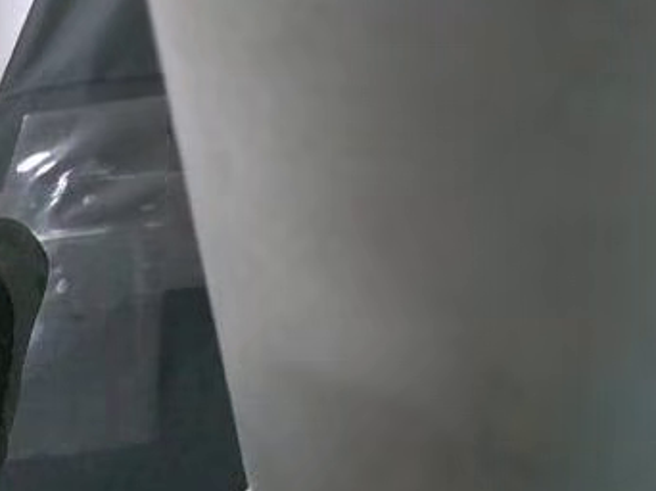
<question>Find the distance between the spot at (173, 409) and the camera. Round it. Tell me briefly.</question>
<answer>The depth of the spot at (173, 409) is 9 inches.</answer>
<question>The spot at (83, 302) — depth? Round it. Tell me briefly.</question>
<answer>The spot at (83, 302) lies at roughly 10 inches from the camera.</answer>
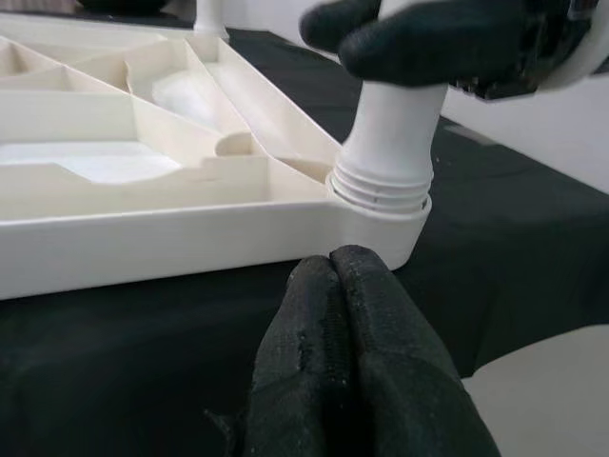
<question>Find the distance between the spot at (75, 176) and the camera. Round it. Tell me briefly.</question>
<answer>The depth of the spot at (75, 176) is 7 inches.</answer>
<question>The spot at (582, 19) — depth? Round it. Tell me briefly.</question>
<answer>The spot at (582, 19) lies at roughly 5 inches from the camera.</answer>
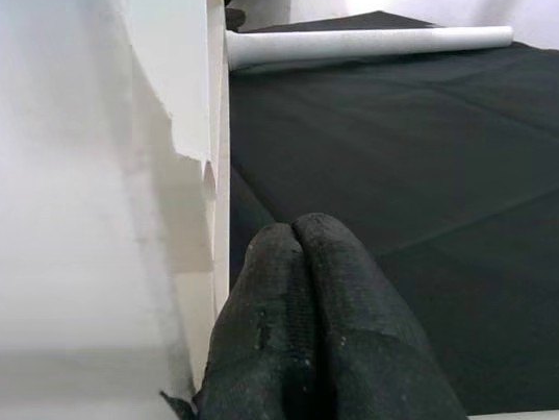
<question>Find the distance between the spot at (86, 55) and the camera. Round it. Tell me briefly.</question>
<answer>The depth of the spot at (86, 55) is 3 inches.</answer>
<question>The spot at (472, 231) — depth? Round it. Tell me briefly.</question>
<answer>The spot at (472, 231) lies at roughly 14 inches from the camera.</answer>
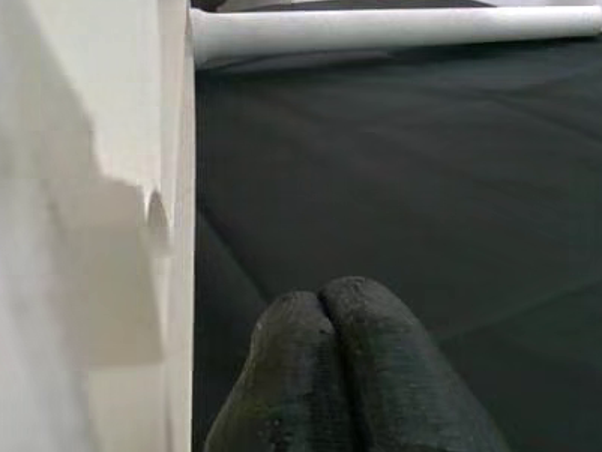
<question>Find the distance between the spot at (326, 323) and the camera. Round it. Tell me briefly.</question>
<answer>The depth of the spot at (326, 323) is 3 inches.</answer>
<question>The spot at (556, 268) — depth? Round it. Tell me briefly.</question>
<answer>The spot at (556, 268) lies at roughly 15 inches from the camera.</answer>
